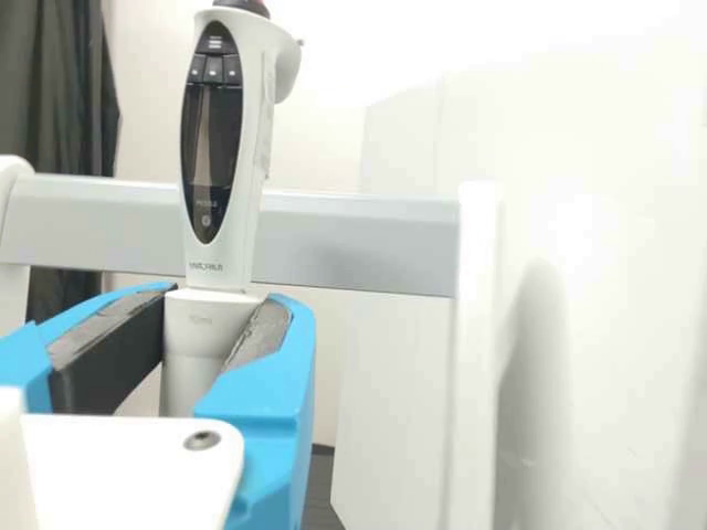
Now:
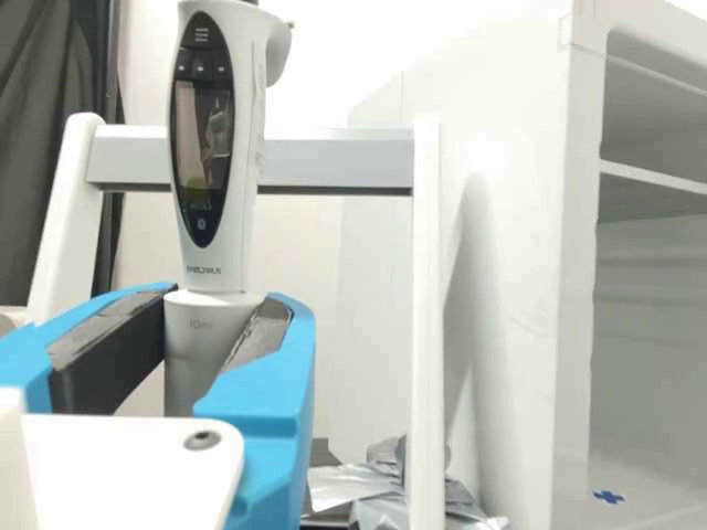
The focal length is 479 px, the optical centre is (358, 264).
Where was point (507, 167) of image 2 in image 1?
[596, 274]
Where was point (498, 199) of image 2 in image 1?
[577, 314]
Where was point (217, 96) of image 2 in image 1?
moved
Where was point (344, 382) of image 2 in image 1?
[350, 434]
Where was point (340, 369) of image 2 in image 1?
[346, 417]
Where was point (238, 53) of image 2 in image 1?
moved
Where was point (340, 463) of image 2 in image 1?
[343, 523]
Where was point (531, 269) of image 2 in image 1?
[624, 442]
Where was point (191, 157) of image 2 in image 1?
moved
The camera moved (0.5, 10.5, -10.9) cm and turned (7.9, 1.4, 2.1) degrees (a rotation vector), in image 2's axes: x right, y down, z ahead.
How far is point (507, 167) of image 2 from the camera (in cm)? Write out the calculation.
In image 1: (596, 274)
Lens distortion: small
With the camera's turn undone = (596, 274) rotated by (-7.9, -1.4, -2.1) degrees = (586, 332)
Disparity in y = 332 - 167 = 165 px
Pixels from centre = 332 - 264 = 68 px
Depth = (focal length * move down - pixels from centre * move ahead) / disparity = (479 * 10.5 - 68 * (-10.9)) / 165 = (5029.5 - (-741.2)) / 165 = 5770.7 / 165 = 35.0 cm
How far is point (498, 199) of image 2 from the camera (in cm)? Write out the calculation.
In image 1: (577, 314)
Lens distortion: small
With the camera's turn undone = (577, 314) rotated by (-7.9, -1.4, -2.1) degrees = (571, 373)
Disparity in y = 373 - 199 = 174 px
Pixels from centre = 373 - 264 = 109 px
Depth = (focal length * move down - pixels from centre * move ahead) / disparity = (479 * 10.5 - 109 * (-10.9)) / 174 = (5029.5 - (-1188.1)) / 174 = 6217.6 / 174 = 35.7 cm
